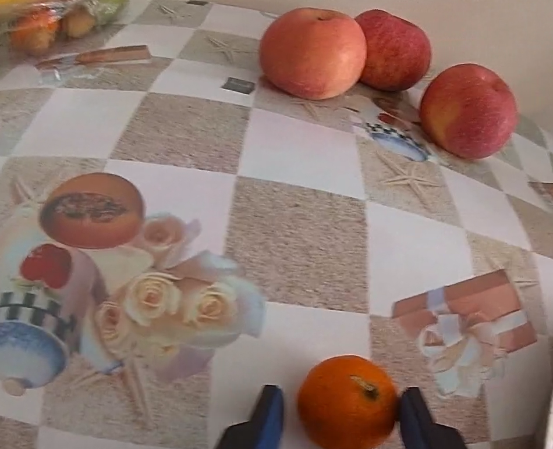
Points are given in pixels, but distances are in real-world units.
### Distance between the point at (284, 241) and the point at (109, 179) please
Around 90 mm

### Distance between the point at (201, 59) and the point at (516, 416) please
Around 307 mm

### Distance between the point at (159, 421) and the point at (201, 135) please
Around 139 mm

